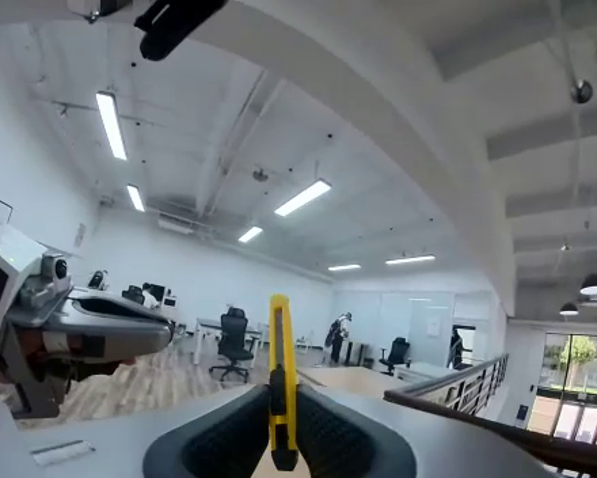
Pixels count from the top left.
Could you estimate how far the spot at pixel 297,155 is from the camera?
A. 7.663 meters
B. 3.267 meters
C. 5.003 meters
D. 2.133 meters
B
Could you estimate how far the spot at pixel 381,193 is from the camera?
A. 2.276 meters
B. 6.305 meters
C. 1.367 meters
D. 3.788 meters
D
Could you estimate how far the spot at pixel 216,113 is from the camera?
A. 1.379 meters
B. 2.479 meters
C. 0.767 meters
B
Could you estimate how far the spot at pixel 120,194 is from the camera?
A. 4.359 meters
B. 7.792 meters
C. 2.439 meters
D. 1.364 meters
A
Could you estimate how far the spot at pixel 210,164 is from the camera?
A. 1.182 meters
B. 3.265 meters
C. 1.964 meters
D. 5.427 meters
B
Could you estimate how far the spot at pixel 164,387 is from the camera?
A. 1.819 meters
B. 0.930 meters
A
